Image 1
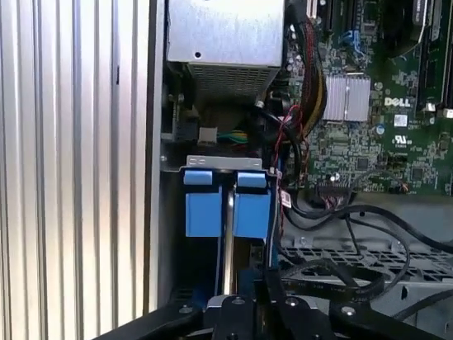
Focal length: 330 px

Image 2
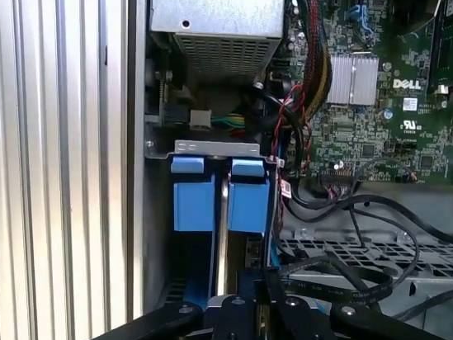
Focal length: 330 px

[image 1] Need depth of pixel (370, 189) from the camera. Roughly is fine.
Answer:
Approximately 0.33 m
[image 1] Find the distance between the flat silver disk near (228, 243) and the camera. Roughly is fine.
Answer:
Approximately 0.20 m
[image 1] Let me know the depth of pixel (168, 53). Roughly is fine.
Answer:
Approximately 0.18 m
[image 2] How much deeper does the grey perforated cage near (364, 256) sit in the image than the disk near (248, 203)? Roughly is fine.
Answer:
Approximately 0.11 m
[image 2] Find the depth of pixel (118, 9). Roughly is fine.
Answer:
Approximately 0.31 m
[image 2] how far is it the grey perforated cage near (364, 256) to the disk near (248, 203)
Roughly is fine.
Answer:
Approximately 0.16 m
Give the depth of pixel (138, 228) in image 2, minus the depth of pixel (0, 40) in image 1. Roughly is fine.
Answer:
-0.17 m
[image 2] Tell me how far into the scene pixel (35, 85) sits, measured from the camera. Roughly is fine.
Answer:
Approximately 0.31 m
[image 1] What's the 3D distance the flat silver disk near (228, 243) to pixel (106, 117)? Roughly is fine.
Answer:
Approximately 0.21 m
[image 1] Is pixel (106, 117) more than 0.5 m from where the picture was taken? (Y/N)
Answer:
N
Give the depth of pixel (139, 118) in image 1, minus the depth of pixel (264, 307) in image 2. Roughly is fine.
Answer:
0.23 m
